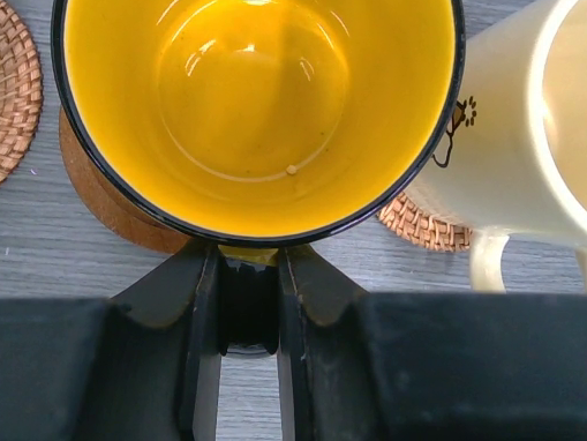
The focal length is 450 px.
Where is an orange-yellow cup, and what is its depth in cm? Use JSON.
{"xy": [257, 44], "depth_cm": 15.1}
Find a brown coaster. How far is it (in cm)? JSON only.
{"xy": [401, 216], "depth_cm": 20.7}
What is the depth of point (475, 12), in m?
0.218
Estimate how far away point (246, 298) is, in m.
0.107
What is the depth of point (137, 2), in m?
0.121
